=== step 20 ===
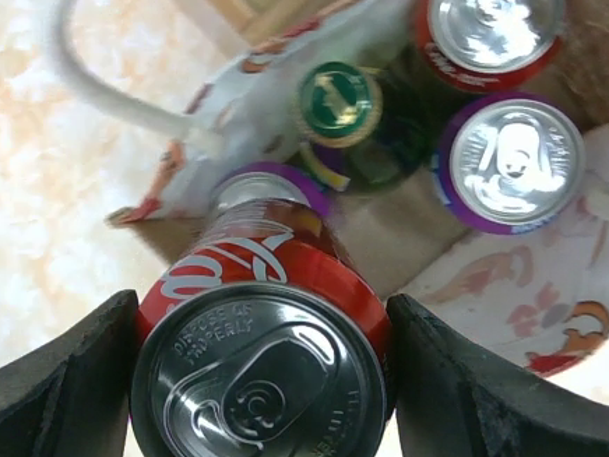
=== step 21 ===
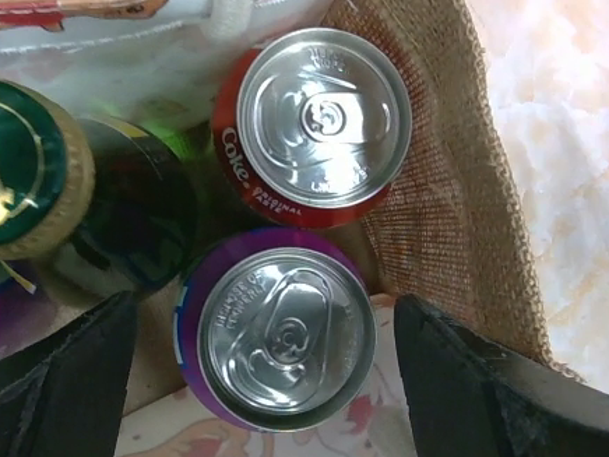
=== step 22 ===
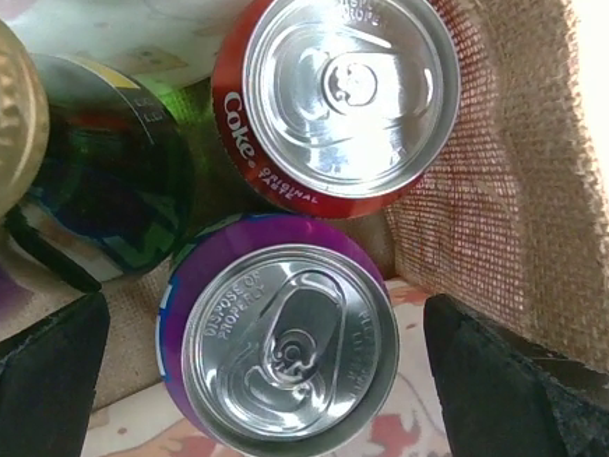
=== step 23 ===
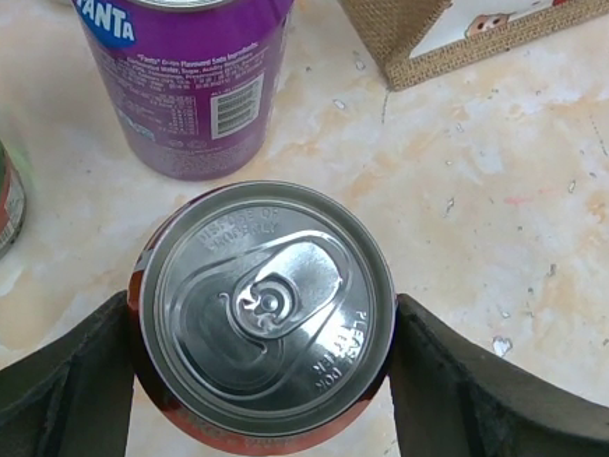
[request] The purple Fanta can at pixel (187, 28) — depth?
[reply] 0.138 m.
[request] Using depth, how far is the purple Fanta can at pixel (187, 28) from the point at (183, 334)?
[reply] 0.078 m.
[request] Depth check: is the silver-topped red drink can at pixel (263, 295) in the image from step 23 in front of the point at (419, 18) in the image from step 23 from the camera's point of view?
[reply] Yes.
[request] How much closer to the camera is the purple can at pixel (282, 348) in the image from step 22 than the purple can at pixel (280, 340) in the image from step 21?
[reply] 0.027 m.
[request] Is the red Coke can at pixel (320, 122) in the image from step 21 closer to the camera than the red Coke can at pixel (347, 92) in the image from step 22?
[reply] No.
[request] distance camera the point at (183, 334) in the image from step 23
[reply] 0.115 m.
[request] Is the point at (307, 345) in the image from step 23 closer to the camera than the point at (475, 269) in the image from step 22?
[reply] Yes.
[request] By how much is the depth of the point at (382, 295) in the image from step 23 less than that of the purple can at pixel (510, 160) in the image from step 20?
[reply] 0.119 m.
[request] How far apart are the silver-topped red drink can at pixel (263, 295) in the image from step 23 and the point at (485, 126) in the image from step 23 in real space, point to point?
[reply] 0.186 m.
